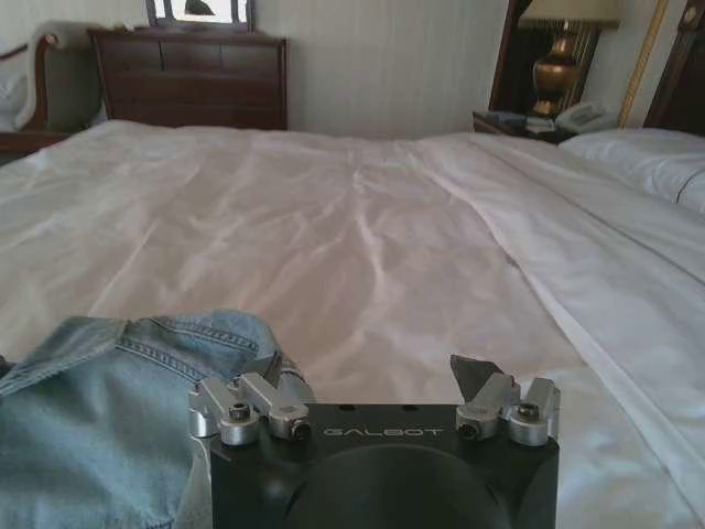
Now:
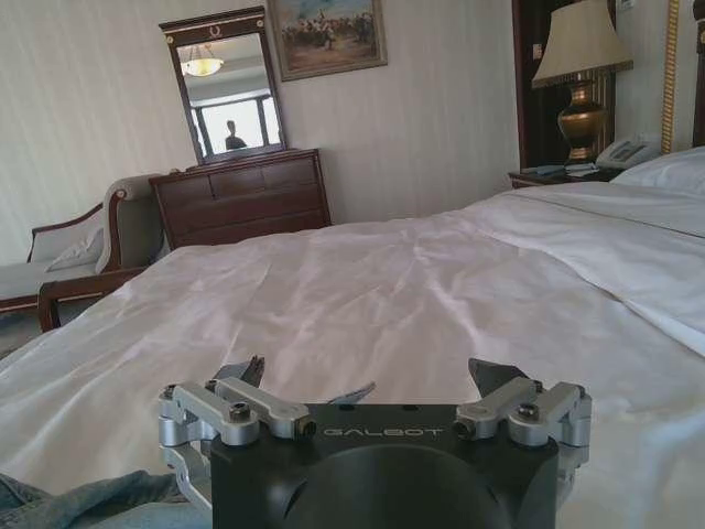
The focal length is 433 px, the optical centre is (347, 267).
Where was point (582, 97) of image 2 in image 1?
[562, 49]
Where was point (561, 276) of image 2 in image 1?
[476, 232]
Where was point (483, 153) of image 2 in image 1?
[455, 84]
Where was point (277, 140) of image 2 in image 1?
[243, 17]
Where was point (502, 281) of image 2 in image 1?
[423, 227]
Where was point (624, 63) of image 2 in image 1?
[611, 22]
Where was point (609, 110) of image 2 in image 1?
[583, 69]
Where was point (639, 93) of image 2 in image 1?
[615, 58]
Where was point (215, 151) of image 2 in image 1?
[174, 13]
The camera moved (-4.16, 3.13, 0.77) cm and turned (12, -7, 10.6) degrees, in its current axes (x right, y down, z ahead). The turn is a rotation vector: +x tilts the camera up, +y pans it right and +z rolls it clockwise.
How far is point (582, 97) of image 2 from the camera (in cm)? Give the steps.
In image 1: (562, 49)
Lens distortion: small
Corrected for the turn = (562, 49) rotated by (-12, 7, -10.6) degrees = (573, 105)
Shift in x = 573 - 582 = -9 px, too small to triangulate
Depth ≈ 210.3 cm
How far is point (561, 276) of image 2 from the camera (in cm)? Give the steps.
In image 1: (476, 232)
Lens distortion: small
Corrected for the turn = (476, 232) rotated by (-12, 7, -10.6) degrees = (535, 294)
Shift in x = 535 - 561 = -26 px
Pixels from centre = 535 - 347 = 188 px
Depth = (focal length · move right - pixels from centre · move ahead) / shift = (433 · (-4.16) - 188 · 0.77) / (-26) = (-1801.28 - 144.76) / (-26) = -1946.04 / (-26) = 74.8 cm
